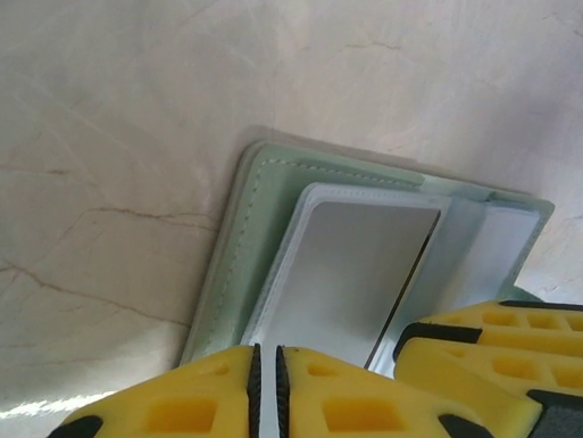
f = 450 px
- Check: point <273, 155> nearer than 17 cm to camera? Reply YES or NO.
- YES
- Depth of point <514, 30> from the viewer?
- Its depth is about 12.3 cm.
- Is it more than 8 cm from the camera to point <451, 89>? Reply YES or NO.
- YES
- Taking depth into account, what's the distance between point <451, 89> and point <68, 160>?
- Close to 9.6 cm.
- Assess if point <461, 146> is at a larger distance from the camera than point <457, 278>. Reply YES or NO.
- NO
